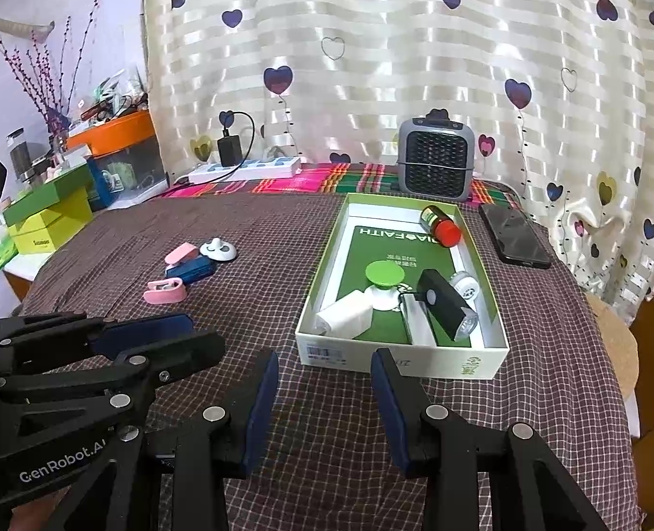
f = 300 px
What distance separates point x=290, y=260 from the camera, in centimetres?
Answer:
31.8
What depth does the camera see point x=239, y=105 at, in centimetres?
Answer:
59.0
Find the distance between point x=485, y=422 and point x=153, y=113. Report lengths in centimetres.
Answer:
78.9
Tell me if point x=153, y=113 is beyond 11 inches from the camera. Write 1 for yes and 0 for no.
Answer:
1
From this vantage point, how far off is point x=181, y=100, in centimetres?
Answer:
57.9
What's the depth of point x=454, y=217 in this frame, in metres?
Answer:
0.350
